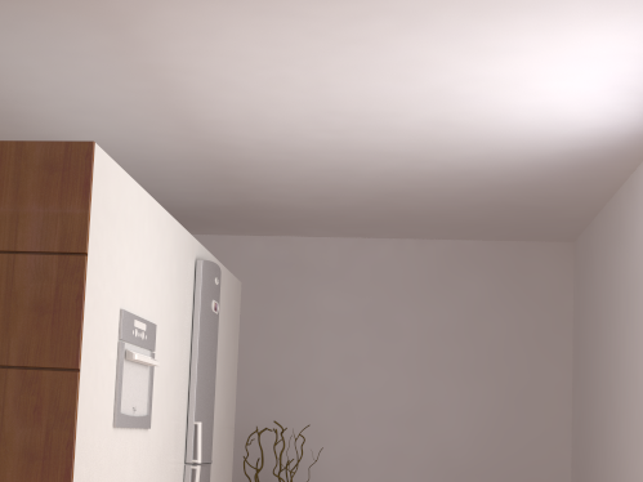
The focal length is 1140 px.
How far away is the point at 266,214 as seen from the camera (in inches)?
308

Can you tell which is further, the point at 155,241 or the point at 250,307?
the point at 250,307

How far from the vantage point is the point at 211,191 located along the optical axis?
712 centimetres

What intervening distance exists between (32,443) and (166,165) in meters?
2.91

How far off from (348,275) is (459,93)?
3.70 m

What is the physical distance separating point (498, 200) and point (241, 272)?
2289 millimetres

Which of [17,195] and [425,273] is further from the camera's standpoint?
[425,273]

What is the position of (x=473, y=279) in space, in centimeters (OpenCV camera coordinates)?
(109, 28, 850)

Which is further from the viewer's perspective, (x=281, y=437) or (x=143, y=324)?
(x=281, y=437)

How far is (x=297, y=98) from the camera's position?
201 inches

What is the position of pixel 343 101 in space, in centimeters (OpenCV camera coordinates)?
(9, -62, 514)

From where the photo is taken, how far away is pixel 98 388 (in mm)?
4059

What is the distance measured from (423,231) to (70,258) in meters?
4.65

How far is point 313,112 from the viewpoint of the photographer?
5.33m

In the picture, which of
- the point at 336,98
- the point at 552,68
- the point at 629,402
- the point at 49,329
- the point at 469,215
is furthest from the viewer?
the point at 469,215

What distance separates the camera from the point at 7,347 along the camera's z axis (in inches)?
151

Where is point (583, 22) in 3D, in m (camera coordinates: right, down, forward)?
(0.90, -0.76, 4.15)

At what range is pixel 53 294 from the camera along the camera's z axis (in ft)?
12.6

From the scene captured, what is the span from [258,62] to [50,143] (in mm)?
1042

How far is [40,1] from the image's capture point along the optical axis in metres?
4.01

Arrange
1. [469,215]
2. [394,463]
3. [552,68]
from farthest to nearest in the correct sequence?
[394,463] → [469,215] → [552,68]

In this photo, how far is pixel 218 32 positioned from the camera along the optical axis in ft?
14.1

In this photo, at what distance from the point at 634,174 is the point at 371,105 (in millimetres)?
1816
